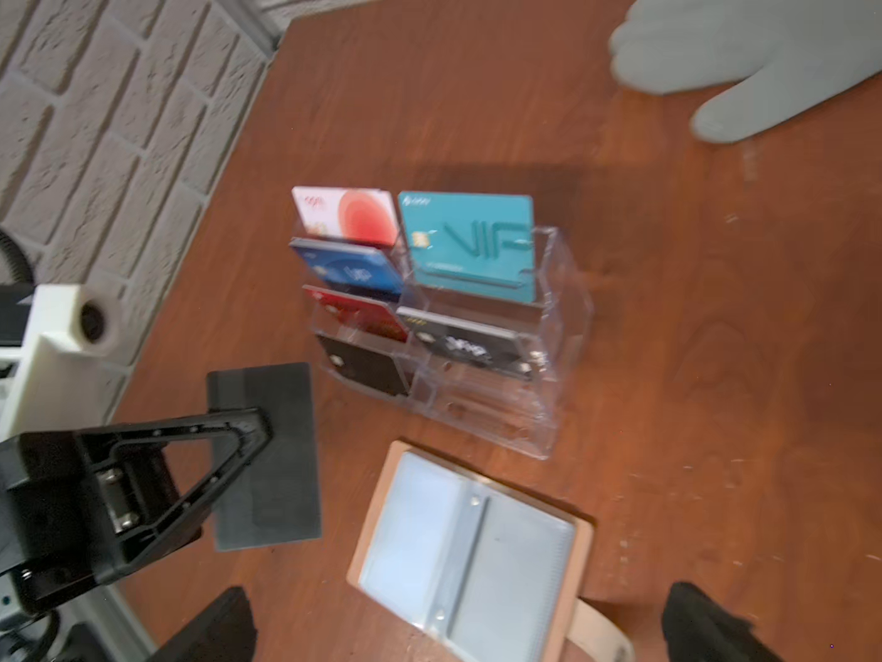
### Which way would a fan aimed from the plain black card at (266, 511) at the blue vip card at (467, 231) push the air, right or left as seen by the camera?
Right

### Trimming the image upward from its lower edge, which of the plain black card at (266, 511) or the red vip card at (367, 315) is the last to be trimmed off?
The red vip card

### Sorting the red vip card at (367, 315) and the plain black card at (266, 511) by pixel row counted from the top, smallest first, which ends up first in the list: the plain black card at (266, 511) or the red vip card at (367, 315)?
The red vip card

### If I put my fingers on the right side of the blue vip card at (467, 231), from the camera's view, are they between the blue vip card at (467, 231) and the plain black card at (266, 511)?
No

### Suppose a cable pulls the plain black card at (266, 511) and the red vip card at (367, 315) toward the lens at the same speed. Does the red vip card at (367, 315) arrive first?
No

